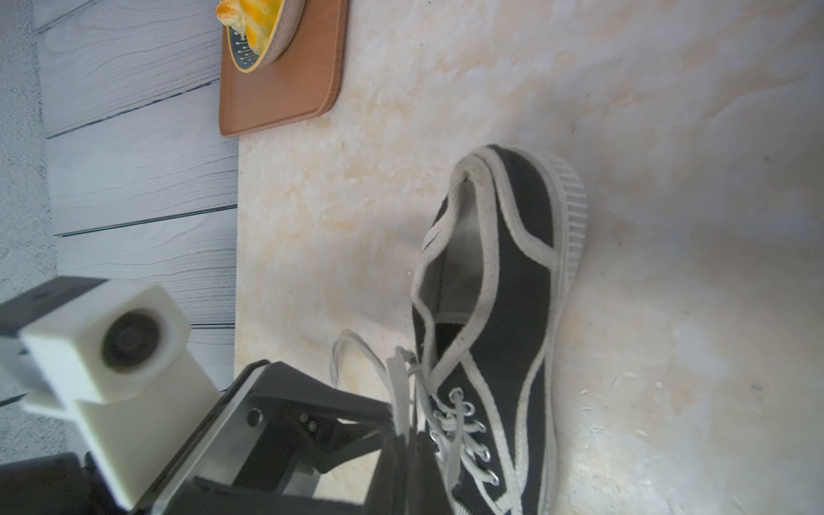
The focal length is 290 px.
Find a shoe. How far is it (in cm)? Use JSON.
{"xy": [504, 237], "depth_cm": 12.1}
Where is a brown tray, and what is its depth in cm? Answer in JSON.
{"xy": [287, 92], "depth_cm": 36.3}
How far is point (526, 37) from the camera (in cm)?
17.8
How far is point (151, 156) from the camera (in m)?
0.471
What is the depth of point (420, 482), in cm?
6.9
